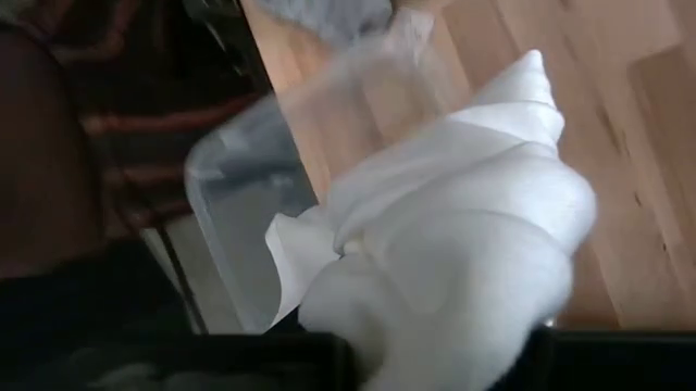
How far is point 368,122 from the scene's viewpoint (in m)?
0.357

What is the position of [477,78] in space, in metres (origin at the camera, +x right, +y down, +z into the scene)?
(0.107, -0.102, 0.305)

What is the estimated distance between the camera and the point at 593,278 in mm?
302

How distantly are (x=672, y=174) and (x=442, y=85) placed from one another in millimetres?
189

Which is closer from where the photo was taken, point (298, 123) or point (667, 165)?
point (667, 165)

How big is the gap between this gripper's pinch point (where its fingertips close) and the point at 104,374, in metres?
0.082

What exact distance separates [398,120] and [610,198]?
191 mm

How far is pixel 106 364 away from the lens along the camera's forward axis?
35 millimetres

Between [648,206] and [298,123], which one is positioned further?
[298,123]

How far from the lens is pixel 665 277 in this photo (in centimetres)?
27.9

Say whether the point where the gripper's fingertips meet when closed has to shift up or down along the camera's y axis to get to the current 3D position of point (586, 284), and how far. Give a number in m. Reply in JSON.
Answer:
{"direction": "down", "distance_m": 0.059}

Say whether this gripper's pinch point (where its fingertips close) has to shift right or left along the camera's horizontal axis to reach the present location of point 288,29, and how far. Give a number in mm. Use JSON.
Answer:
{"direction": "left", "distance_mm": 80}

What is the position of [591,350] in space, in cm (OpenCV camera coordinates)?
(2.4, 1.5, 3.5)

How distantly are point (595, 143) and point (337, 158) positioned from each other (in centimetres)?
23.3

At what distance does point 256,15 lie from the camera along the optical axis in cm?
38.3

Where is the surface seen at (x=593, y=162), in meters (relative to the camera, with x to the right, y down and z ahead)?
(0.192, -0.027, 0.283)

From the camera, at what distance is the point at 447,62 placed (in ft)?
1.022

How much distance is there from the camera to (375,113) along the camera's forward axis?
35.1 centimetres

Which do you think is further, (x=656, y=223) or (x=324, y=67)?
(x=324, y=67)

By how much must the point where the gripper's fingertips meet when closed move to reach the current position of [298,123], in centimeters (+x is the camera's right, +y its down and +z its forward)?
(-7.3, -9.9, 28.0)

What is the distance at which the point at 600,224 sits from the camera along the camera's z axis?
0.290 meters

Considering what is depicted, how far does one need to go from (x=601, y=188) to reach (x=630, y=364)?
0.994 ft

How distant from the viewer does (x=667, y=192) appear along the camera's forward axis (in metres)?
0.266

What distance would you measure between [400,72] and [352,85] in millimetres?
51

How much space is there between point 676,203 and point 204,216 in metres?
0.360
